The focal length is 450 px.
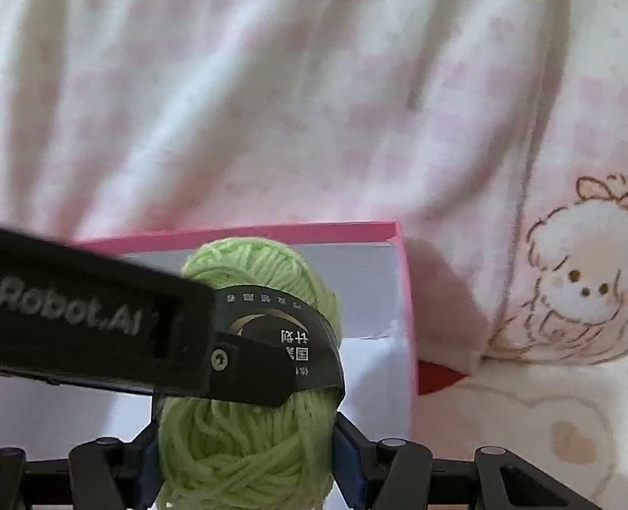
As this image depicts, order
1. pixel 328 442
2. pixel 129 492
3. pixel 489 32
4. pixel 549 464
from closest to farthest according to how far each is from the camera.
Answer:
pixel 129 492 < pixel 328 442 < pixel 489 32 < pixel 549 464

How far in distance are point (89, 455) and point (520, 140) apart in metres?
0.255

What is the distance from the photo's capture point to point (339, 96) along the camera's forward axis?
9.92 inches

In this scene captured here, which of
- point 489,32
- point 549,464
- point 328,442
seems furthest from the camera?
point 549,464

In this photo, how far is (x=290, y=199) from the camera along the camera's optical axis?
0.287 metres

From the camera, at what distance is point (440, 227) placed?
26.4 centimetres

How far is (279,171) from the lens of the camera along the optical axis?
11.01 inches

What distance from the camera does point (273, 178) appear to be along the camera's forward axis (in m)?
0.282

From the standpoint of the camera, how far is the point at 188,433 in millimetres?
106

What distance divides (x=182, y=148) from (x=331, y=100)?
96 millimetres

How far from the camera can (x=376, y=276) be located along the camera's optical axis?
278mm

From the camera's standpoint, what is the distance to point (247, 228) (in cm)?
26.7

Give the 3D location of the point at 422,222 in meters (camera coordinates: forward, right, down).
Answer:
(0.264, 0.064, -0.020)

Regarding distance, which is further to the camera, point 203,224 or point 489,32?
point 203,224

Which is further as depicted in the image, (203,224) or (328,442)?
(203,224)

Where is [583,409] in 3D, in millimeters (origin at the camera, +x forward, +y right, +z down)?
(260, 190, 96)

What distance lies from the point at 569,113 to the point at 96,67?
290 mm

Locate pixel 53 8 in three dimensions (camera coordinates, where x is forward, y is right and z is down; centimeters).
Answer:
(23.2, -16.0, -17.1)

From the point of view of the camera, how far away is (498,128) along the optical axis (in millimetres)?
235

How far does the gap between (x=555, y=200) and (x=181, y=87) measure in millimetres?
234

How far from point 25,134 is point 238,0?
0.173 m

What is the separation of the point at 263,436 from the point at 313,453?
15 mm

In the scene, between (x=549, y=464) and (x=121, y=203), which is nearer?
(x=549, y=464)
